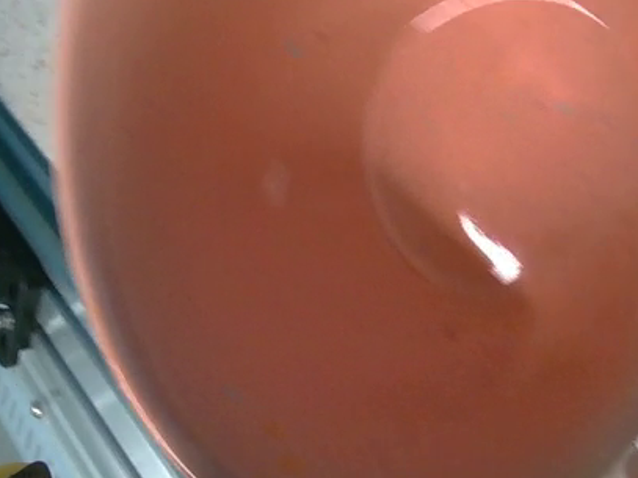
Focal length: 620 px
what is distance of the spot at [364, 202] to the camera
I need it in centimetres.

Roughly 15.3 cm

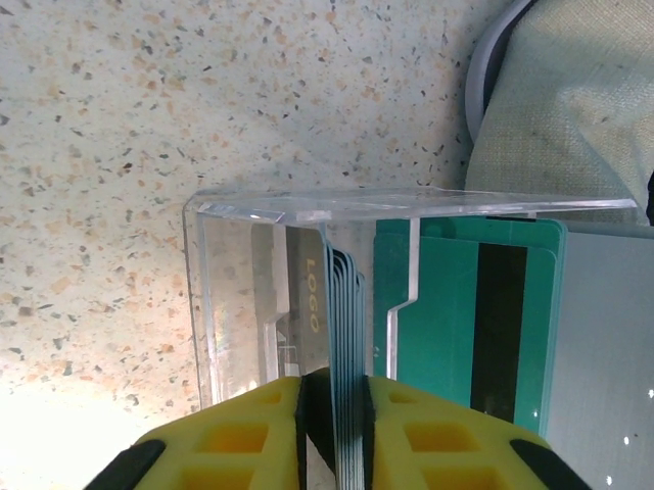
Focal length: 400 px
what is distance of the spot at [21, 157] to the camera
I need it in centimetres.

Roughly 10.7 cm

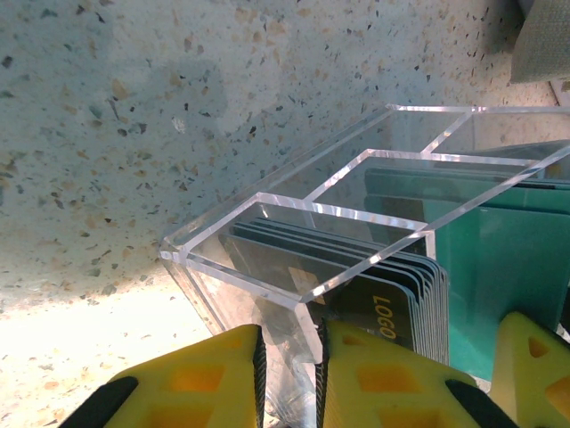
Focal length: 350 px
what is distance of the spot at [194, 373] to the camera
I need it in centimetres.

Roughly 6.9 cm

